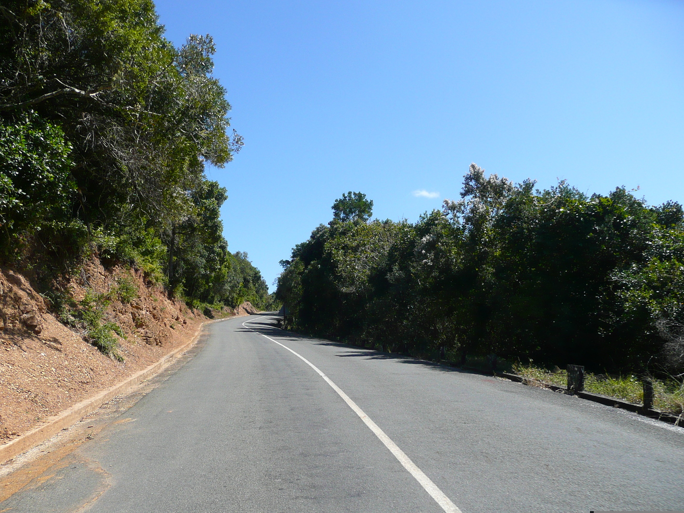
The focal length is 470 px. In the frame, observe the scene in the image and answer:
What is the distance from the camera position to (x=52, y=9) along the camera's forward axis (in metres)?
9.70

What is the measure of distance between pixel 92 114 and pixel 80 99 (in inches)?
16.2

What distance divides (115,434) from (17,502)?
2292 millimetres

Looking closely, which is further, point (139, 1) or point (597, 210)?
point (597, 210)

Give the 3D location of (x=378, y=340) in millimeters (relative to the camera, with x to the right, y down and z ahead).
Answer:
(2436, 5649, 31350)

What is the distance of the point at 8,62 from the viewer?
9791mm

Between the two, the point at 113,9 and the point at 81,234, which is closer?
the point at 113,9

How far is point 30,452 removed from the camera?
5.77 meters

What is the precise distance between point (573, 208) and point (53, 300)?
1560 centimetres

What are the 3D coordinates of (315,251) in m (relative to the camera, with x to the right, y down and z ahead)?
(-3.04, -0.53, 52.31)

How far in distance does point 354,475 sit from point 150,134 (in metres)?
10.3

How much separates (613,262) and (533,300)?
270cm

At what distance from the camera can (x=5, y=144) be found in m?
8.58

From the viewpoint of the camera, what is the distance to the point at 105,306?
13721 mm

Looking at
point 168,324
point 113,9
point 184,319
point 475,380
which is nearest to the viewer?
point 113,9

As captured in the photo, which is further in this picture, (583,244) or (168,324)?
(168,324)

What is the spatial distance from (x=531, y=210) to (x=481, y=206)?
4.67m

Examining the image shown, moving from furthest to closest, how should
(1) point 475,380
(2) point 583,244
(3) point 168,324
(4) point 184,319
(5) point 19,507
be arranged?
(4) point 184,319 → (3) point 168,324 → (2) point 583,244 → (1) point 475,380 → (5) point 19,507

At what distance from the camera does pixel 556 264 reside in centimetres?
1575

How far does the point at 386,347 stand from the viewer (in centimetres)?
2975

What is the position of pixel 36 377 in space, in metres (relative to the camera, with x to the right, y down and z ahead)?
(-5.27, 2.08, 7.96)

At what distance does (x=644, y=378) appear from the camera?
8.21 meters

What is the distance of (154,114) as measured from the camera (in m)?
11.3
